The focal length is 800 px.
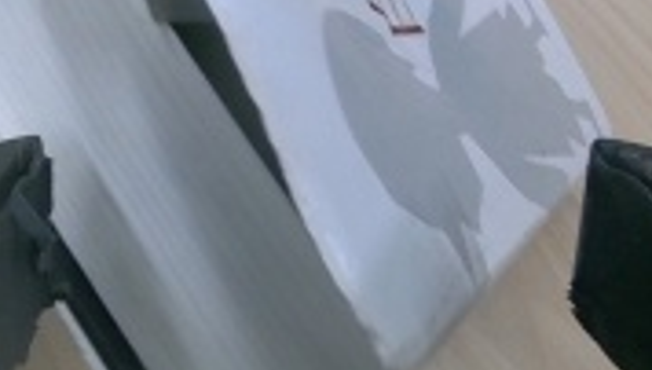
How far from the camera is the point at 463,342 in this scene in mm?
257

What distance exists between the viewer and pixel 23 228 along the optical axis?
85mm

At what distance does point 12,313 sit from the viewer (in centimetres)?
8.3

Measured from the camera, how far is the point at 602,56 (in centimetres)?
32.7

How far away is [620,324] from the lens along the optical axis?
9.5 centimetres

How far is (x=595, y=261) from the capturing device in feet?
0.326

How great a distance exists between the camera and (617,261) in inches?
3.74

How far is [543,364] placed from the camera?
26.1 centimetres
